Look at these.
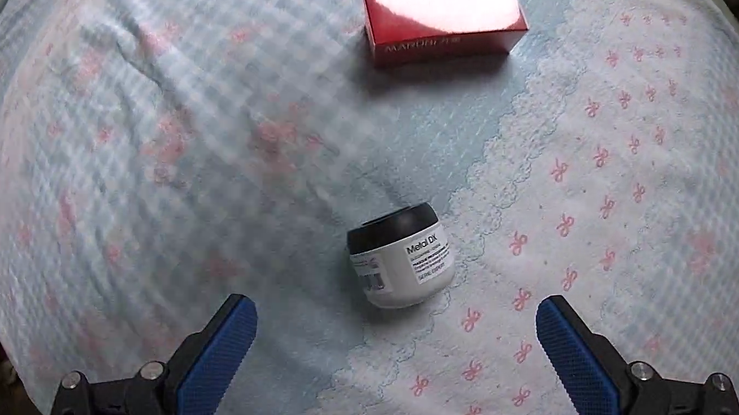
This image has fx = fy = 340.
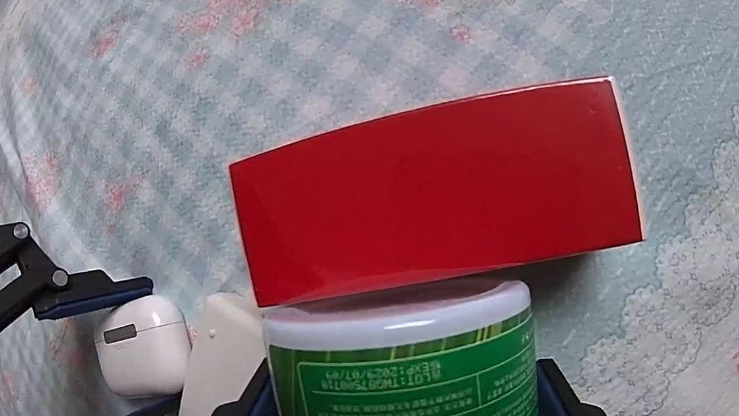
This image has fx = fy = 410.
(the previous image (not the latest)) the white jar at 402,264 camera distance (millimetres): 166
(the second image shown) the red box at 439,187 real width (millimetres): 41
